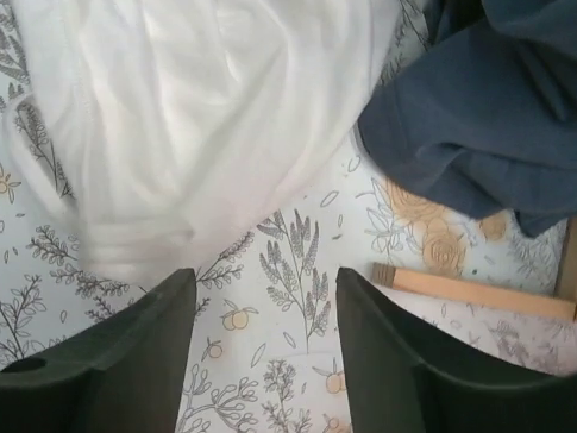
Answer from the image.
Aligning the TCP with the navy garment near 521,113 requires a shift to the right.
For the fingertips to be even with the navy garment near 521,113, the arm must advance twelve centimetres.
